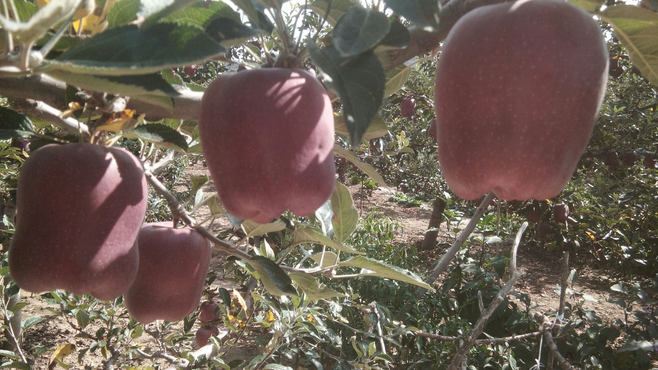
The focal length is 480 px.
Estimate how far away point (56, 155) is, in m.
0.30
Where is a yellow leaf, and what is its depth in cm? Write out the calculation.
Pixel: (117, 121)
Edges: (96, 130), (134, 110)
Size in pixels = √((134 − 96)² + (130 − 110)²) = 43 px
Physical size ≈ 2.5 cm
Depth = focal length × physical size ÷ size in pixels = 480 × 2.5 ÷ 43 = 27.9 cm
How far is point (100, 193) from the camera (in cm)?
29.6
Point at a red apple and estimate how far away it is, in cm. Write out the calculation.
Pixel: (77, 220)
Edges: (63, 289), (95, 145)
Size in pixels = √((95 − 63)² + (289 − 145)²) = 148 px
Physical size ≈ 9.2 cm
Depth = focal length × physical size ÷ size in pixels = 480 × 9.2 ÷ 148 = 29.8 cm
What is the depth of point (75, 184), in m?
0.29
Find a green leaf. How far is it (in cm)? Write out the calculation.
Pixel: (139, 50)
Edges: (44, 61), (223, 47)
Size in pixels = √((223 − 44)² + (61 − 47)²) = 180 px
Physical size ≈ 7.6 cm
Depth = focal length × physical size ÷ size in pixels = 480 × 7.6 ÷ 180 = 20.3 cm
